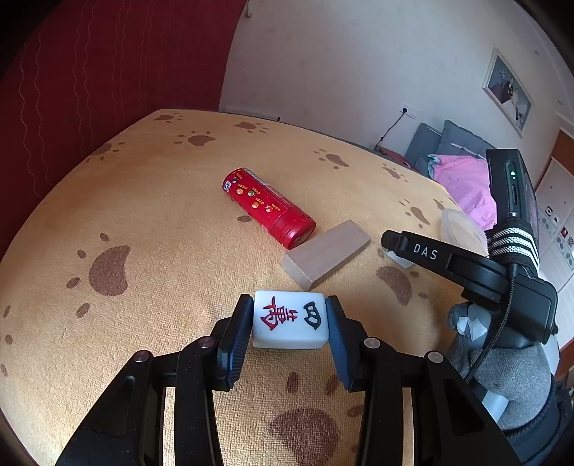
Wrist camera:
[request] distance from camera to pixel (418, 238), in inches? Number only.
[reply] 4.8
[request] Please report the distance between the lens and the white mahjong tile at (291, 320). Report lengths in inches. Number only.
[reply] 4.2
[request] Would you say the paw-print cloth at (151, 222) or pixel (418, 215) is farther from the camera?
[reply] pixel (418, 215)
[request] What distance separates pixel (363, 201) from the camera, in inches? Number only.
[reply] 10.8
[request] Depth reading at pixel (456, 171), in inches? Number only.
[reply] 46.4
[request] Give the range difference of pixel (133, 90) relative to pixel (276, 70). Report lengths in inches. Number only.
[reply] -34.9
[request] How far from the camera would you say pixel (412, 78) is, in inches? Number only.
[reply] 44.5
